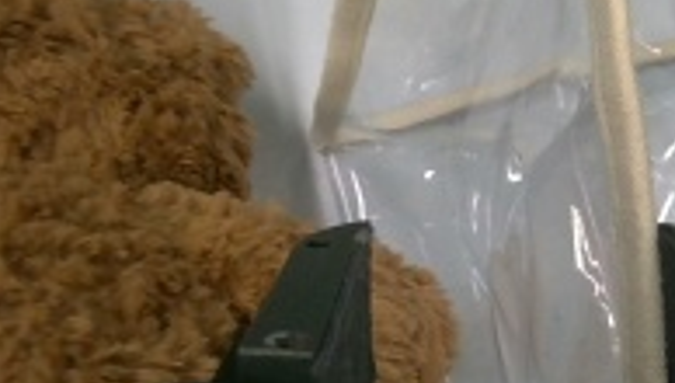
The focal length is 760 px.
Who's closer to the camera, pixel (60, 60) or pixel (384, 235)?
=> Pixel (60, 60).
Let me know whether pixel (502, 186) is farther from the camera than 500 mm. Write 1 for yes and 0 for no.
=> 0
Pixel (328, 248) — depth?
=> 98 mm.
Find the real distance, not the image one, between pixel (60, 60) and pixel (384, 235).
=> 141 mm.
Estimate the distance between the camera and pixel (172, 102).
=> 232 mm.
From this vantage point, how far off is pixel (415, 360)?
=> 223 mm.
Give me the direct distance from pixel (234, 252) to pixel (502, 186).
=> 146 mm.
